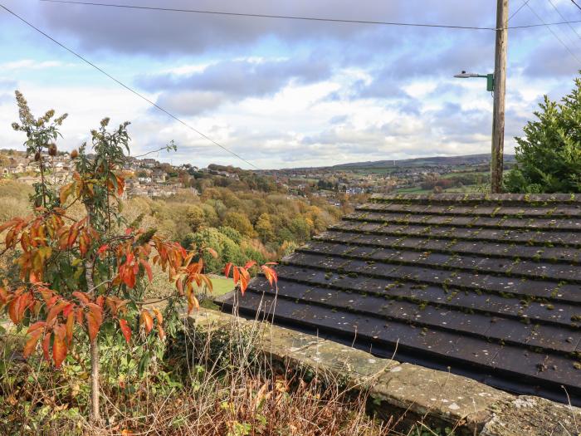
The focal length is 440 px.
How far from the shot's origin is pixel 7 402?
3.32 metres

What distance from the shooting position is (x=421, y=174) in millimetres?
26922

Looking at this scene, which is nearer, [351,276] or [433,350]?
[433,350]

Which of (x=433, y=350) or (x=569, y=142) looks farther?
(x=569, y=142)

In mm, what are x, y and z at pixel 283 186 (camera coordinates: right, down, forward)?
(-869, -3887, 54188)

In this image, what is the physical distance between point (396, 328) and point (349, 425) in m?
1.10

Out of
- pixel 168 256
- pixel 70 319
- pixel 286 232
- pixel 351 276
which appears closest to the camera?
pixel 70 319

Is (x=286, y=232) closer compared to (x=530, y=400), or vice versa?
(x=530, y=400)

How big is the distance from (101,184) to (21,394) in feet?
6.51

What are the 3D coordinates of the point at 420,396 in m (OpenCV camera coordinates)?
(0.77, 1.06, 2.61)

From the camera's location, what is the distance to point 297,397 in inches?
113

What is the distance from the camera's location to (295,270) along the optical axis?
4992 mm

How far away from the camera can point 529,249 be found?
420 centimetres

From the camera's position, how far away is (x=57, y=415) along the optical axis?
2.99m

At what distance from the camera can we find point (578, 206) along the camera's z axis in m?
4.83

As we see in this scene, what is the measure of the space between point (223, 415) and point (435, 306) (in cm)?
197

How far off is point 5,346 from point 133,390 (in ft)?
3.17

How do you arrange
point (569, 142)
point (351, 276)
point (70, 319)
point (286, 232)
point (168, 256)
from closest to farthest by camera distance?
1. point (70, 319)
2. point (168, 256)
3. point (351, 276)
4. point (569, 142)
5. point (286, 232)

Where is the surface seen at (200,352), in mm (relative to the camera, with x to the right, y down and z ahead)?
(-780, 1165, 3811)

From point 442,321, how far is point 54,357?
8.95ft

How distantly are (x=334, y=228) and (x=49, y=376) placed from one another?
3569 mm

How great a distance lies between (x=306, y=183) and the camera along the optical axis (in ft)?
171

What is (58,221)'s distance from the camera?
109 inches
